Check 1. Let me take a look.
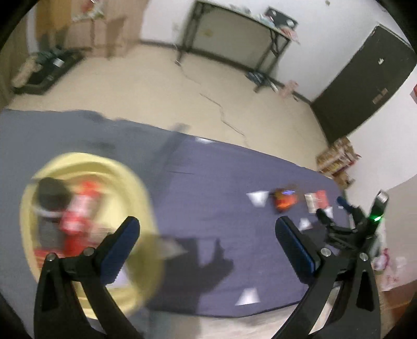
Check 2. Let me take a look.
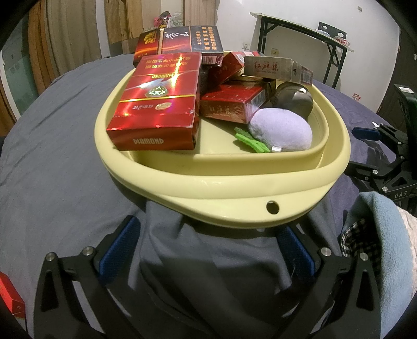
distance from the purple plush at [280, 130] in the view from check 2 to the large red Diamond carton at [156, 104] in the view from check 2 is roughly 0.099 m
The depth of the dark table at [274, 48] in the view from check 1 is 1.194 m.
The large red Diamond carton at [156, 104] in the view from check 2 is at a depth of 0.094 m.
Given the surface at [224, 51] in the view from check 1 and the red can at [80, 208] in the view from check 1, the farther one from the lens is the surface at [224, 51] in the view from check 1.
